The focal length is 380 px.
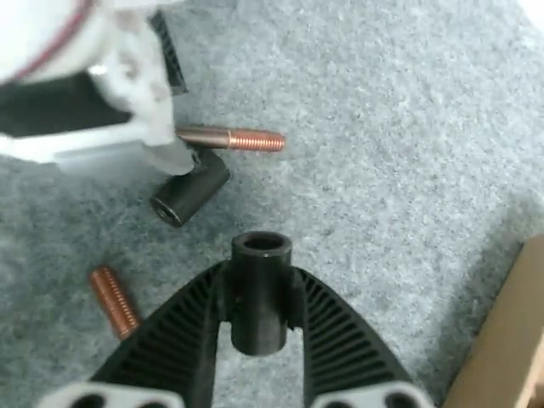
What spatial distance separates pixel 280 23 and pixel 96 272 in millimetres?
168

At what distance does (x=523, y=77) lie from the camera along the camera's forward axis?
293 mm

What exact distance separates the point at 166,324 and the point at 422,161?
186mm

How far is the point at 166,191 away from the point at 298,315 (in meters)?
0.080

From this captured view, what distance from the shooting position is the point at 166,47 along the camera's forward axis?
154mm

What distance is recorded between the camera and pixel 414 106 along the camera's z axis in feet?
0.795

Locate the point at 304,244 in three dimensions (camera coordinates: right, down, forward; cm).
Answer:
(1.1, 2.0, 18.7)

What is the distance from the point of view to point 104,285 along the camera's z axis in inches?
5.84

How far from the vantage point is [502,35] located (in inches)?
11.83

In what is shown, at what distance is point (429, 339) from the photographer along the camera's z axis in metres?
0.194

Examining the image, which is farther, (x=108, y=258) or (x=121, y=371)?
(x=108, y=258)

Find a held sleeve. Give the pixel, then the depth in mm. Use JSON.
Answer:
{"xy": [258, 318], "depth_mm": 117}

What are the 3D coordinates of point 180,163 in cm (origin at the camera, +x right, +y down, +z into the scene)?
(-3.7, -1.5, 14.1)

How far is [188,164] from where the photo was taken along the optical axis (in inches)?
5.88

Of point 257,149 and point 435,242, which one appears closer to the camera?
point 257,149

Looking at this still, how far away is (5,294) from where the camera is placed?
5.48 inches

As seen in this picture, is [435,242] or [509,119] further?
[509,119]

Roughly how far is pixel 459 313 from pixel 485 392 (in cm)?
4.5
